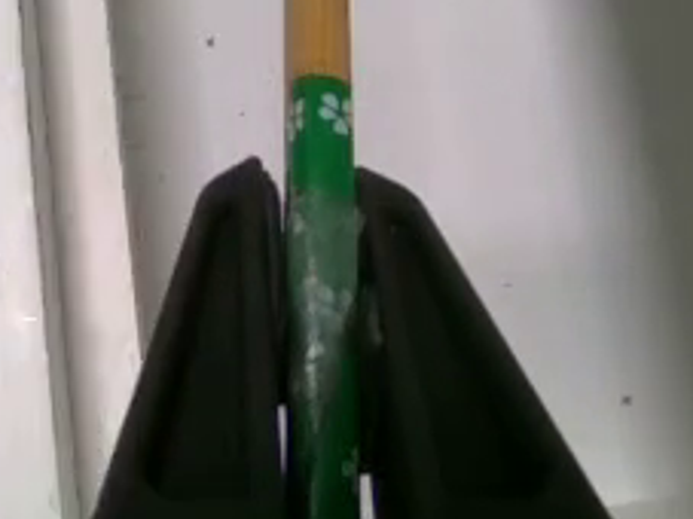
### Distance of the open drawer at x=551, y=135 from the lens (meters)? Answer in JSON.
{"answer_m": 0.409}

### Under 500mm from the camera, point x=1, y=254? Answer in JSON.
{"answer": true}

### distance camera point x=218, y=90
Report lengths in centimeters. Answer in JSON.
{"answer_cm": 39.8}

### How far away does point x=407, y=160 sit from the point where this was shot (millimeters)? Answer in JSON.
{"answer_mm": 399}

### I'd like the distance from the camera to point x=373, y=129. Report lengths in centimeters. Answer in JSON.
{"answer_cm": 40.1}

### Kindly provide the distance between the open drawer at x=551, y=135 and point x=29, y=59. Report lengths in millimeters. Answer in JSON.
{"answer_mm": 242}

